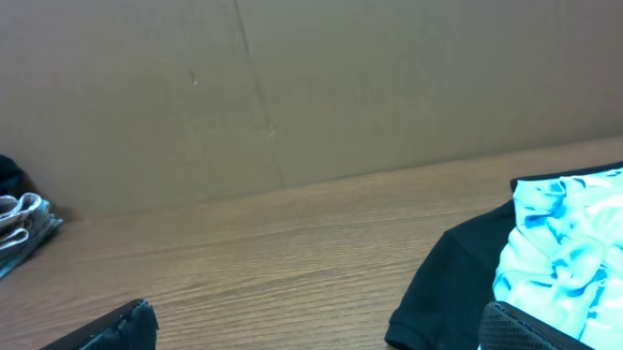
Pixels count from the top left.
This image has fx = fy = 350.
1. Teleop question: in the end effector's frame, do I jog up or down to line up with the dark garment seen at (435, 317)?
down
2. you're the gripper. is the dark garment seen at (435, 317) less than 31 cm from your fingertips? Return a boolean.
true
